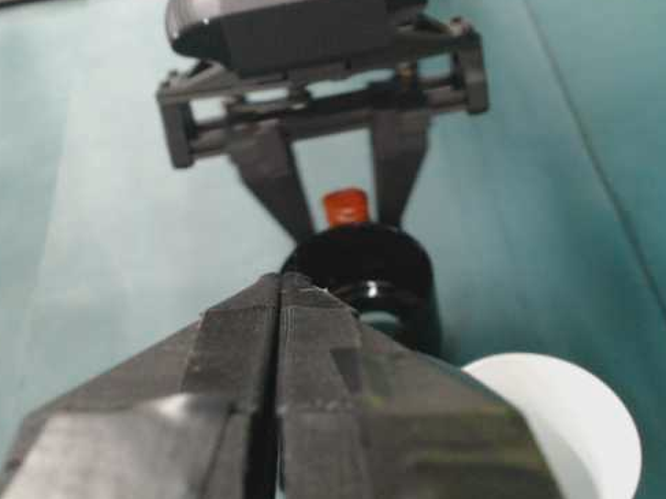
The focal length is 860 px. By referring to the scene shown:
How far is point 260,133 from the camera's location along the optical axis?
373mm

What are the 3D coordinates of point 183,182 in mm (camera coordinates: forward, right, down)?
(549, -95, -43)

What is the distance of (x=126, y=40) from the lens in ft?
2.276

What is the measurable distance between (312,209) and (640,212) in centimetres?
18.5

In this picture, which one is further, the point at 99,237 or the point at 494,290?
the point at 99,237

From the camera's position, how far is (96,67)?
2.199 ft

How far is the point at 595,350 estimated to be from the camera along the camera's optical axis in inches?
16.02

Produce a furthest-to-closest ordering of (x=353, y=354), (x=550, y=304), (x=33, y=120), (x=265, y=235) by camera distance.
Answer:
(x=33, y=120)
(x=265, y=235)
(x=550, y=304)
(x=353, y=354)

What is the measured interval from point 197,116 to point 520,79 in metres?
0.221

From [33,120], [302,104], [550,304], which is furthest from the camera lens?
[33,120]

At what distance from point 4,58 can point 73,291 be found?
30.6cm

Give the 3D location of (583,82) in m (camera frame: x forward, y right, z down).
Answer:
(0.561, 0.162, -0.108)

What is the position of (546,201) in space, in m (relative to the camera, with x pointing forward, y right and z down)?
(0.486, 0.120, -0.027)

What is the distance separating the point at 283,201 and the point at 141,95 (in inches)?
10.97

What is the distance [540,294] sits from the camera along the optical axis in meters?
0.437

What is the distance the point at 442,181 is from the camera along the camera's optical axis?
51.2 cm

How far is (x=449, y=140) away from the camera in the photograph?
1.768 ft

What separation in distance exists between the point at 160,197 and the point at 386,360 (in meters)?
0.474

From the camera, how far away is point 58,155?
0.594 m

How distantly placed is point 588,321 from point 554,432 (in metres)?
0.101

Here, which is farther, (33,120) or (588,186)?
(33,120)

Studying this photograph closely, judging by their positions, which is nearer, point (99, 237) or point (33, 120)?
point (99, 237)

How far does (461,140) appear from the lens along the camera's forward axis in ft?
1.761
